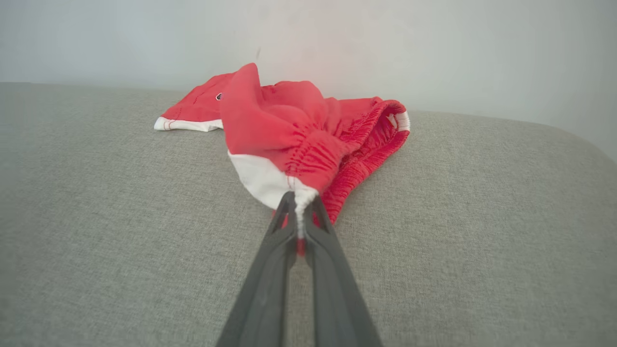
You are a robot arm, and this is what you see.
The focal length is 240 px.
Prompt: What is the distance between the camera and the spot at column 268, row 46? In cm, please. Digits only.
Response: 39.2

Prompt: What is the distance between the camera and the spot at column 156, row 131? In cm, please. Digits only.
Response: 25.0

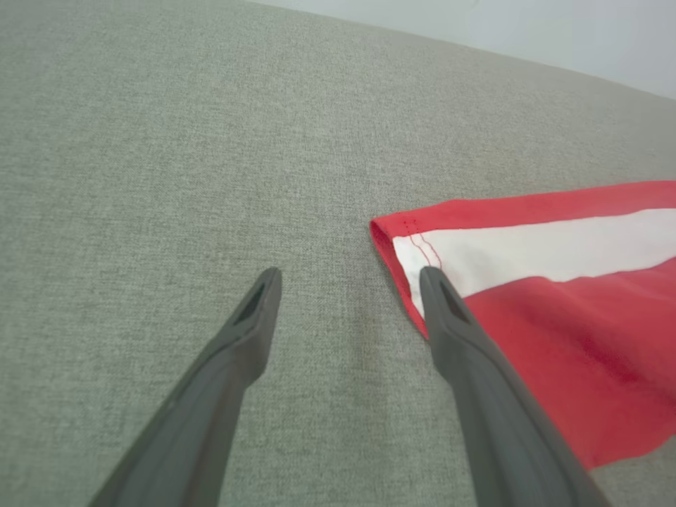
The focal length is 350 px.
Prompt: What is the distance between the camera and the spot at column 572, row 222? In cm, please. Digits only.
Response: 19.0

Prompt: What is the distance between the camera and the spot at column 325, row 234? In cm, please. Digits only.
Response: 16.7

